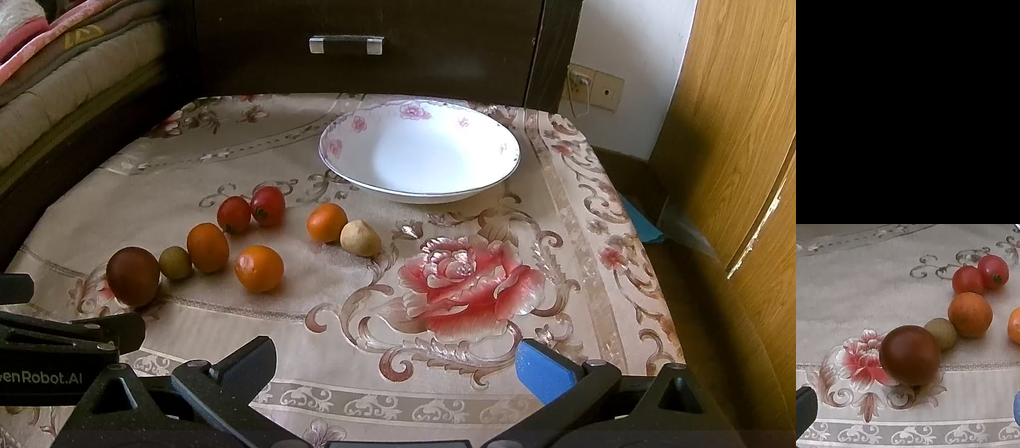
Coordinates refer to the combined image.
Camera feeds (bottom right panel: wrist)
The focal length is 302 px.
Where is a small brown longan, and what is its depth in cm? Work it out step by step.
Pixel: (941, 332)
Edges: (933, 319), (953, 346)
Apparent size = √((953 − 933)² + (346 − 319)²) = 34 px
Physical size ≈ 2.4 cm
Distance from the camera = focal length × physical size ÷ apparent size = 302 × 2.4 ÷ 34 = 21.3 cm
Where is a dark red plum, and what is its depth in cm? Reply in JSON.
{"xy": [910, 355], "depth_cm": 18.4}
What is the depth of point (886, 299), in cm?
25.8
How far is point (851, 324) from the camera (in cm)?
24.0
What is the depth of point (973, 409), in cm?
18.9
